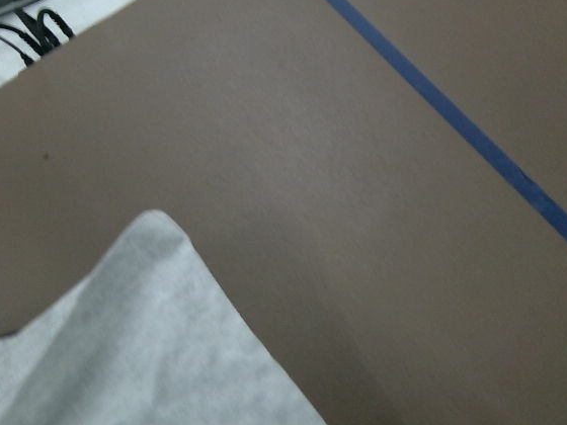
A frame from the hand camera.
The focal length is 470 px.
**Question:** Give me the depth of point <370, 333>.
**Answer:** 23.2 cm.

**Question:** Depth to point <534, 418>, please.
**Answer:** 20.8 cm.

**Question:** Between point <534, 418> and point <446, 99>, what's the distance?
**Answer:** 16.9 cm.

**Question:** Is the camera more than 57 cm away from point <322, 339>? (yes/no)
**Answer:** No.

**Question:** Tell which is farther away: point <223, 227> or point <513, 314>.
**Answer:** Point <223, 227>.

**Question:** Depth of point <50, 18> from the viewer?
**Answer:** 42.5 cm.

**Question:** How far is point <50, 18> from point <370, 333>?
**Answer:** 40.0 cm.

